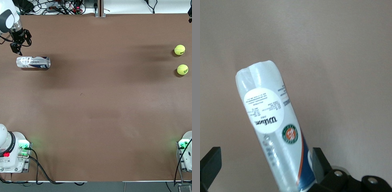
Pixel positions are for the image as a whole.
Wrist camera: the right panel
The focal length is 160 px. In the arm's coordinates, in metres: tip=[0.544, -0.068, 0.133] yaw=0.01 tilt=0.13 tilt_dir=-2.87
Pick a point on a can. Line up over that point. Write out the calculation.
Can: at (271, 132)
Where the gripper would land: (275, 134)
Offset right in the image ~ -0.005 m
Offset up in the image ~ 0.003 m
Image right, in the arm's axes = (cos(yaw), sin(yaw)) = (cos(0.01), sin(0.01)) = (1.000, 0.010)
Image up, in the arm's axes = (-sin(yaw), cos(yaw)) = (-0.010, 1.000)
Move = offset right * image right + offset up * image up = -0.005 * (1.000, 0.010) + 0.003 * (-0.010, 1.000) = (-0.005, 0.003) m
Target = tip + move = (0.544, -0.068) + (-0.005, 0.003) = (0.539, -0.065) m
Distance to move = sqrt((-0.005)**2 + 0.003**2) = 0.006 m
Already lined up (within 0.02 m)? 0.006 < 0.02, so yes
